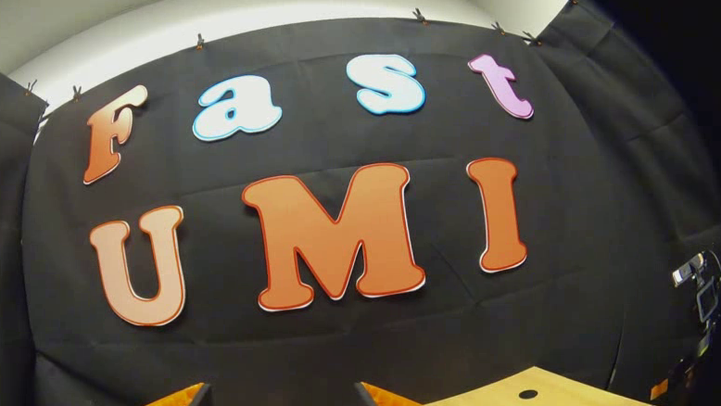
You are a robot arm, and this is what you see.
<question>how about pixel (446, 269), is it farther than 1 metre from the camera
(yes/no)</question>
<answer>No.</answer>
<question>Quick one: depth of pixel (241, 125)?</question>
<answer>0.715 metres.</answer>
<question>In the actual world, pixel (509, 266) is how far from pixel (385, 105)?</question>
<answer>0.573 metres.</answer>
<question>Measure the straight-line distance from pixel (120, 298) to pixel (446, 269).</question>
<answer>0.867 metres.</answer>
